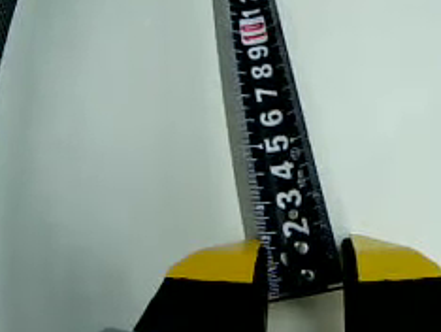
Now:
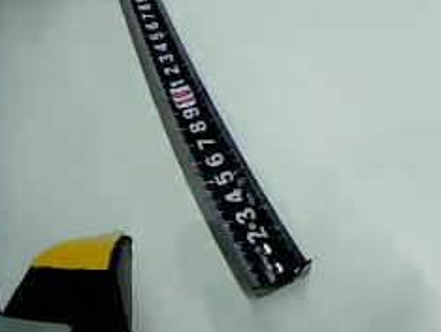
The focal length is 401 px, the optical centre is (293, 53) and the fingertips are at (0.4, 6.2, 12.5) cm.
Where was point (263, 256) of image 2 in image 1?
[295, 255]
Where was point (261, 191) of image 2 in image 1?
[314, 171]
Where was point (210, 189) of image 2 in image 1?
[254, 154]
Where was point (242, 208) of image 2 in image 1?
[287, 188]
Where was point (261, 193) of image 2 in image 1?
[314, 173]
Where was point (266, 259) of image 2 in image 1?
[298, 260]
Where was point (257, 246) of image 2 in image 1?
[292, 241]
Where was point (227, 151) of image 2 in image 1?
[288, 110]
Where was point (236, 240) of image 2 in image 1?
[268, 229]
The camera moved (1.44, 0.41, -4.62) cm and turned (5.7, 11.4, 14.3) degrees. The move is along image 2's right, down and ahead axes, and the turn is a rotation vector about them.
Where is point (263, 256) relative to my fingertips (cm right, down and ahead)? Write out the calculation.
Match in image 1: (295, 255)
Lens distortion: too large to triangulate
Estimated depth ≈ 14.1 cm
Right of the camera ≈ -1.2 cm
Down from the camera ≈ 7.9 cm
Offset = (right, down, depth) − fingertips = (-1.2, 7.9, 14.1) − (0.4, 6.2, 12.5) = (-1.6, 1.7, 1.6) cm
Between the fingers? no
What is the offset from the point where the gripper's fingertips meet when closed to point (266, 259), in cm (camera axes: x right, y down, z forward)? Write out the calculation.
Match in image 1: (298, 260)
Lens distortion: too large to triangulate
Estimated depth ≈ 14.0 cm
Right of the camera ≈ -1.0 cm
Down from the camera ≈ 8.0 cm
Offset = (right, down, depth) − fingertips = (-1.0, 8.0, 14.0) − (0.4, 6.2, 12.5) = (-1.4, 1.8, 1.5) cm
Between the fingers? maybe
